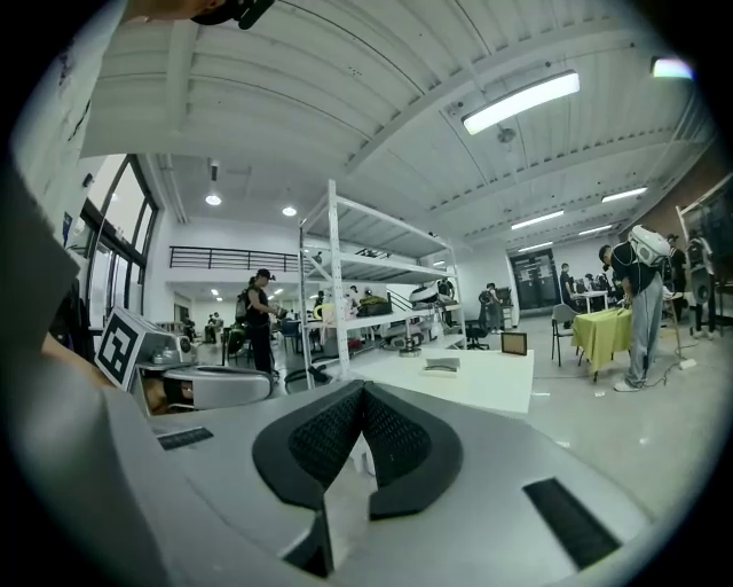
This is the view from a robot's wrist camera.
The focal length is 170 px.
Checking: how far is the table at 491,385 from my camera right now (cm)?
48.6 cm
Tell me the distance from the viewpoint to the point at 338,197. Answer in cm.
107.7 cm
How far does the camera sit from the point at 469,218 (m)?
3.411 m
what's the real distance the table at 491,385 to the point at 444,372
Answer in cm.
20.7 cm
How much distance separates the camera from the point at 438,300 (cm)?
177.7 cm
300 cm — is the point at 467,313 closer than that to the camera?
No
